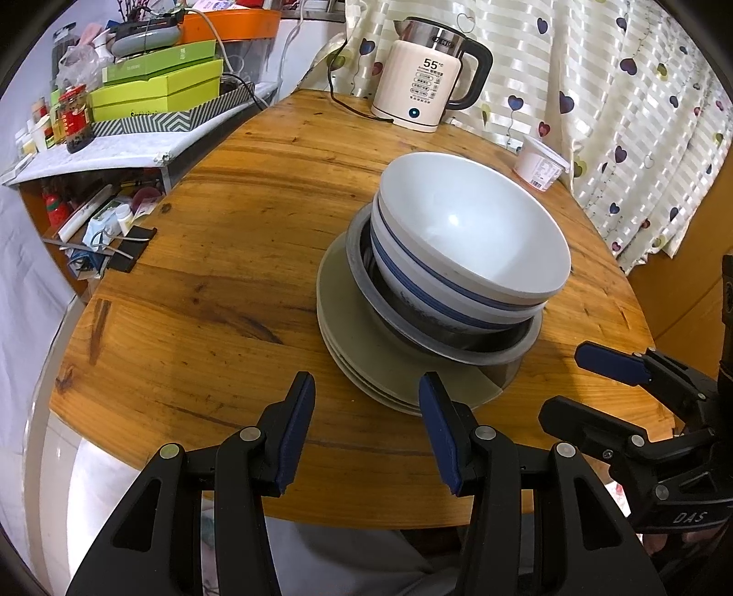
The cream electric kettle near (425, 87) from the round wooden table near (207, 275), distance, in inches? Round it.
Just about 19 in.
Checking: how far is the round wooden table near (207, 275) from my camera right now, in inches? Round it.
It's roughly 7 in from the lens.
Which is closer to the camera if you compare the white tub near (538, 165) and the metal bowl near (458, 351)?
the metal bowl
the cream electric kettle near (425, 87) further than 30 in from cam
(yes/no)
no
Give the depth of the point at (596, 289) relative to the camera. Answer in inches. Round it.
That's 13 in.
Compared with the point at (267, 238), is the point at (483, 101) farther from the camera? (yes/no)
yes
